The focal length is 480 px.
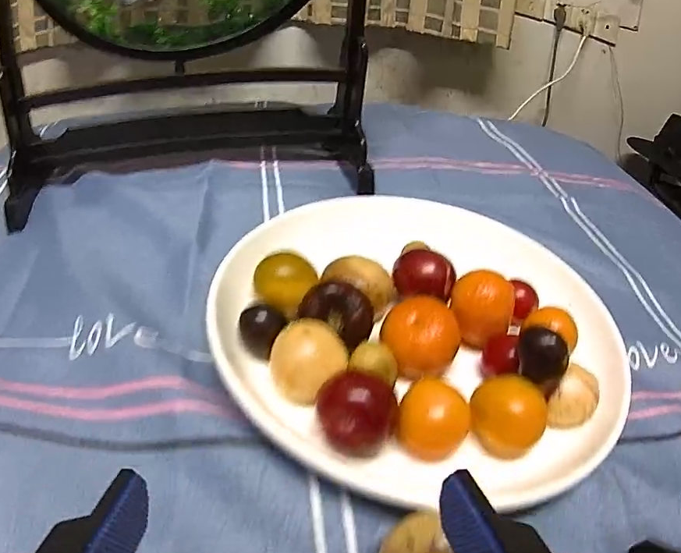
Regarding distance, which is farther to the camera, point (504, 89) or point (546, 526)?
point (504, 89)

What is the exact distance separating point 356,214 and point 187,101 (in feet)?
2.812

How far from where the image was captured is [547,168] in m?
0.545

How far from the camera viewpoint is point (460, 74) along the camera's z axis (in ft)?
3.628

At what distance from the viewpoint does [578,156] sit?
0.609m

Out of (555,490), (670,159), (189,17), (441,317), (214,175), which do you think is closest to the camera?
(555,490)

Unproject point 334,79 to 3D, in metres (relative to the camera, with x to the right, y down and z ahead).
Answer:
(-0.003, -0.202, 0.461)

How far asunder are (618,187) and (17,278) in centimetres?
66.0

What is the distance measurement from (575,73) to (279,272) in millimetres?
1231

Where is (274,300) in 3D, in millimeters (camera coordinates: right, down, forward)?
(-38, 14, 272)

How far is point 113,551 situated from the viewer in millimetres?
79

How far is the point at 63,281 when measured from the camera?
0.303m

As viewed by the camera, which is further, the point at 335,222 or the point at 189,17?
the point at 189,17

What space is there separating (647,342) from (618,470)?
0.440ft

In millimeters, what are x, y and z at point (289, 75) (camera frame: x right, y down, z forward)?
(-46, -202, 448)

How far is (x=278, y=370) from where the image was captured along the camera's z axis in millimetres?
229

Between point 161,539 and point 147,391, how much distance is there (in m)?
0.080

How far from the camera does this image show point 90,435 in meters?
0.210

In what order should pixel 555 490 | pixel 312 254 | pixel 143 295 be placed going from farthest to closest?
pixel 312 254, pixel 143 295, pixel 555 490

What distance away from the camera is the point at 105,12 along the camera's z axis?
360 millimetres

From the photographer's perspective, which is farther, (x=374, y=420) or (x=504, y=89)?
(x=504, y=89)

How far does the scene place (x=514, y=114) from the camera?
3.493ft

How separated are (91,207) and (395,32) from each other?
0.896 m
